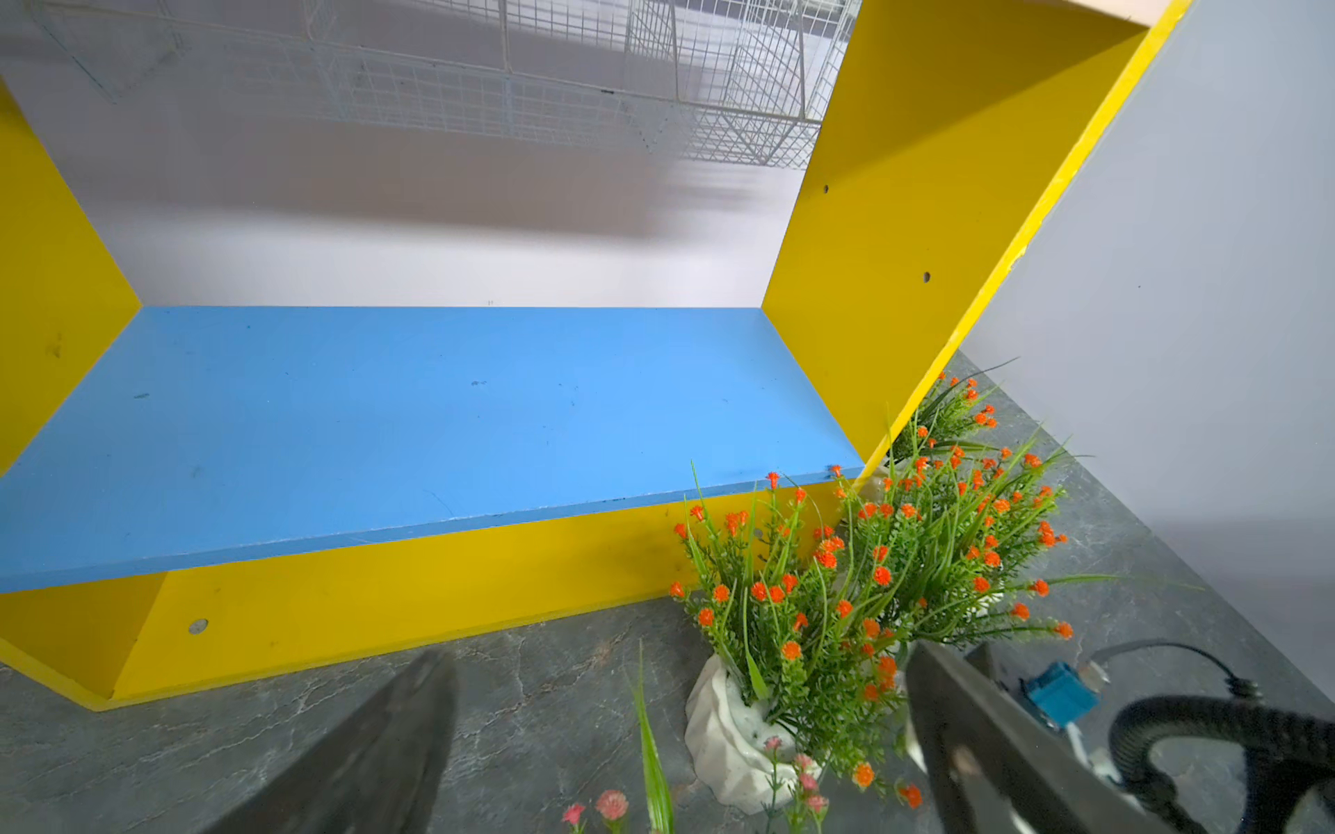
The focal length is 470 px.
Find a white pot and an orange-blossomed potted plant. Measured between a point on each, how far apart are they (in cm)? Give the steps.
White pot: at (730, 731), depth ≈ 27.7 cm
Orange-blossomed potted plant: at (790, 606), depth ≈ 25.1 cm
Difference across the image ≈ 8.4 cm
Depth difference = 27.7 − 25.1 = 2.6 cm
Distance = √(difference across the image² + depth difference²) = √(8.4² + 2.6²) = 8.8 cm
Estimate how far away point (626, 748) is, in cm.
32.4
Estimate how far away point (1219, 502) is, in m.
0.538
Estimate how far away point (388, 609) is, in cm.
34.8
